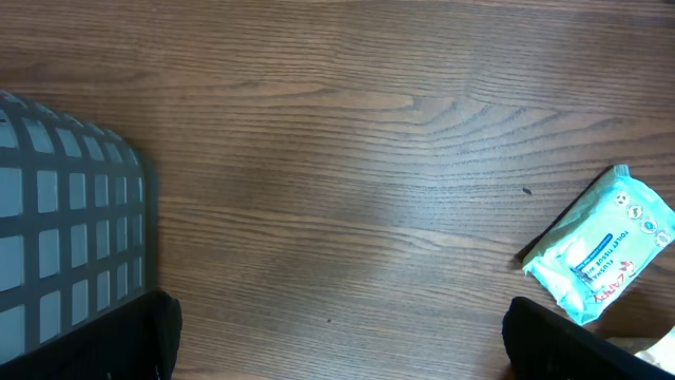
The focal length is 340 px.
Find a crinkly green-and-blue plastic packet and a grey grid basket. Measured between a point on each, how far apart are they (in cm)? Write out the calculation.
Crinkly green-and-blue plastic packet: at (598, 247), depth: about 28.1 cm
Grey grid basket: at (74, 190), depth: about 21.4 cm
Offset in the image plane: about 38.5 cm
Depth offset = 28.1 - 21.4 = 6.7 cm
Straight-line distance = sqrt(offset in the image plane^2 + depth offset^2) = sqrt(38.5^2 + 6.7^2) = 39.1 cm
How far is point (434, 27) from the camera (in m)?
0.315
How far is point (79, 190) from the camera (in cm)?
21.8
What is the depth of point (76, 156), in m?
0.218
